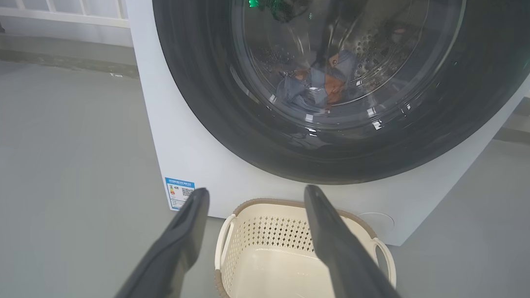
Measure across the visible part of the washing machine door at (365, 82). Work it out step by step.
Actual size ≈ 44.7 cm
Edges: (175, 82), (520, 82)
Size in pixels = 520 - 175 = 345 px
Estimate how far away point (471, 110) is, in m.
0.32
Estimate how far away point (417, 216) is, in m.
0.50
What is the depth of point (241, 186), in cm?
50.4
